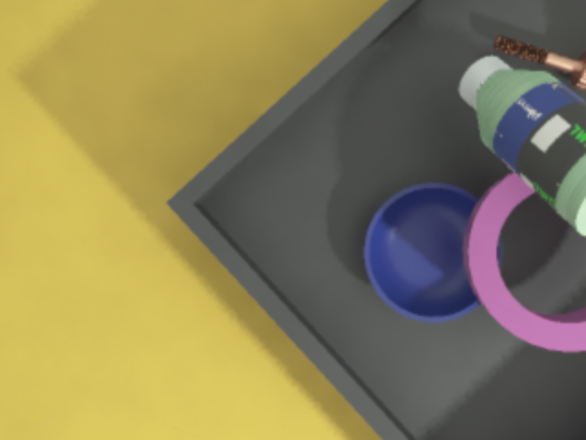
Nearer to camera: the spot at pixel column 258, row 327, or the bottle near column 559, row 145?
=> the bottle near column 559, row 145
How far does the camera sit from the spot at pixel column 369, row 119?
=> 56.4 centimetres
i need the depth for the bolt near column 555, row 61
=> 55.2 centimetres
The spot at pixel column 303, row 311 is less than 38 centimetres from camera, true? True or false?
=> false
Tell me the distance between the camera and the spot at pixel column 398, row 201.
=> 55.0 centimetres
Estimate how far from the lens the spot at pixel column 276, row 302 is.
=> 49.2 centimetres
